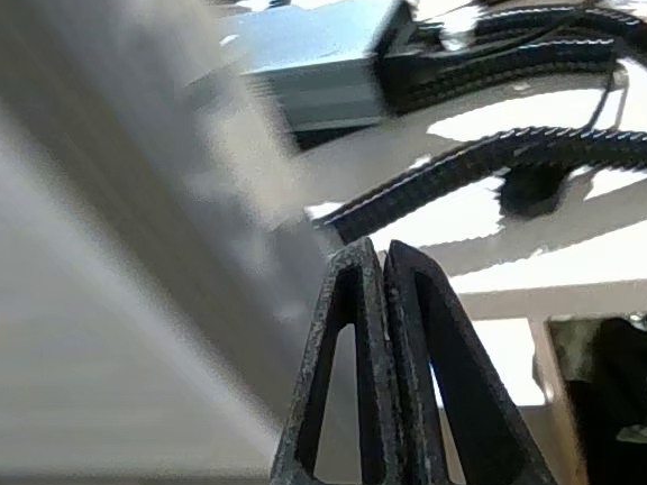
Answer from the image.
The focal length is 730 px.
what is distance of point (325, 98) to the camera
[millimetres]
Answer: 480 millimetres
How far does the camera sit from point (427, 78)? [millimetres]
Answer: 482 millimetres
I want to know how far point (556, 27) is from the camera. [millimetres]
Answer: 481 millimetres
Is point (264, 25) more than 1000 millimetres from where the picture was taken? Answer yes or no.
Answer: no
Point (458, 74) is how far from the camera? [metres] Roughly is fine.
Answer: 0.48 metres
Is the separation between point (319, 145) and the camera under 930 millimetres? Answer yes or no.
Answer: yes
